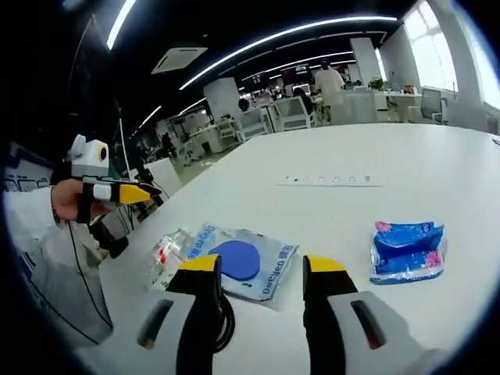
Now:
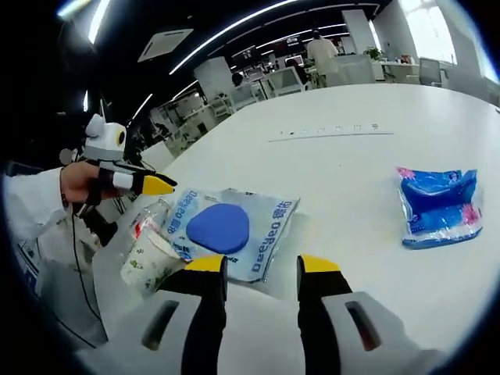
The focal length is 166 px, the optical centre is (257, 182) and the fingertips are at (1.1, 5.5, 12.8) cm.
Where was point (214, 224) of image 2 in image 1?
[231, 256]
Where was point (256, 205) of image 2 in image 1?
[266, 246]
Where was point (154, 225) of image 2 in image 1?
[175, 251]
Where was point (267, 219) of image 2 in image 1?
[274, 257]
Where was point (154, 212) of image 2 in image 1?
[174, 239]
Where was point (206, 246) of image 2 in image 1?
[224, 273]
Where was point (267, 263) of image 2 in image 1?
[274, 288]
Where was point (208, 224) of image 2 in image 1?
[226, 256]
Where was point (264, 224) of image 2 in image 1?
[272, 261]
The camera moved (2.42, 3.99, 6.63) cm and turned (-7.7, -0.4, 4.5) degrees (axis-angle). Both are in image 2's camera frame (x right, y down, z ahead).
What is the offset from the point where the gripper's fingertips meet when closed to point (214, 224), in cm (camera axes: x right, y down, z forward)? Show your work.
Match in image 1: (231, 256)
Lens distortion: small
Corrected for the turn = (231, 256) rotated by (7.7, 0.4, -4.5) degrees = (238, 232)
Parallax in x = 238 − 214 = 24 px
Pixels from centre = 238 − 257 = -19 px
Depth = (focal length × move right − pixels from centre × move ahead) ÷ parallax = (166 × 2.42 − (-19) × 6.63) ÷ 24 = (401.72 − (-125.97)) ÷ 24 = 527.69 ÷ 24 = 22.0 cm
Right of the camera ≈ -6.1 cm
Down from the camera ≈ 5.9 cm
Offset = (right, down, depth) − fingertips = (-6.1, 5.9, 22.0) − (1.1, 5.5, 12.8) = (-7.2, 0.4, 9.2) cm
Between the fingers? no
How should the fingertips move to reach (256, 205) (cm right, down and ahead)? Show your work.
Match in image 1: (266, 246)
Lens distortion: too large to triangulate
Depth ≈ 21.6 cm
Right of the camera = (x − centre x) × depth ÷ focal length = (256 − 257) × 21.6 ÷ 166 = -0.1 cm
Down from the camera = (y − centre y) × depth ÷ focal length = (205 − 182) × 21.6 ÷ 166 = 3.0 cm
Offset = (right, down, depth) − fingertips = (-0.1, 3.0, 21.6) − (1.1, 5.5, 12.8) = (-1.2, -2.5, 8.8) cm
Between the fingers? no
